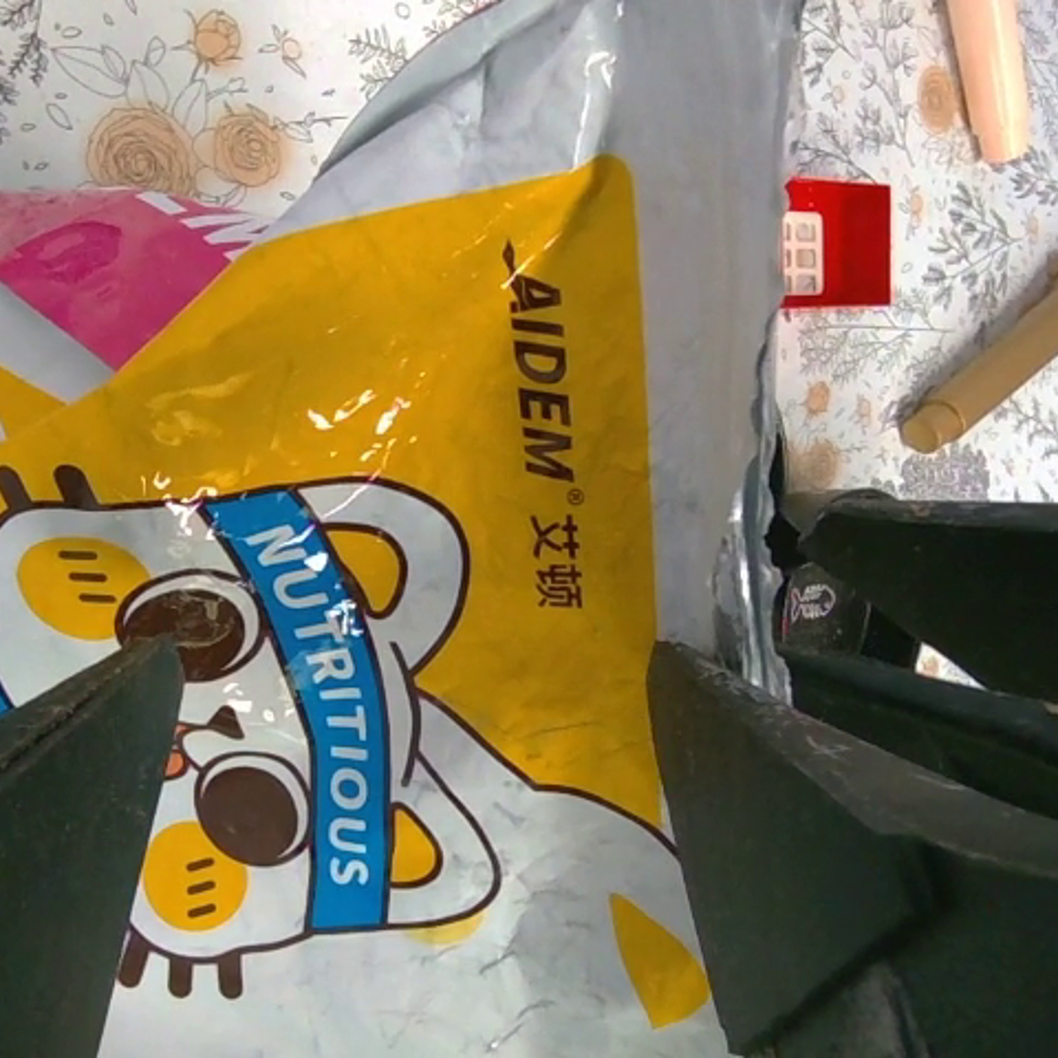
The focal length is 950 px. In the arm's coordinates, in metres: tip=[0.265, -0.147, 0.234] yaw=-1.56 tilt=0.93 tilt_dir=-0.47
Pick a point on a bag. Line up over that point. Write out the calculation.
Bag: at (358, 452)
Where the gripper would land: (355, 639)
Error right in the picture ≈ -0.006 m
Error up in the picture ≈ 0.032 m
Picture right, in the arm's axes = (cos(yaw), sin(yaw)) = (cos(-1.56), sin(-1.56)) = (0.011, -1.000)
Picture up, in the arm's axes = (-sin(yaw), cos(yaw)) = (1.000, 0.011)
Move = error right · picture right + error up · picture up = -0.006 · (0.011, -1.000) + 0.032 · (1.000, 0.011) = (0.032, 0.006) m
Goal = tip + move = (0.265, -0.147) + (0.032, 0.006) = (0.297, -0.141) m
Distance to move = √(0.032² + 0.006²) = 0.033 m
Already lined up (within 0.02 m)? 0.033 ≥ 0.02, so no
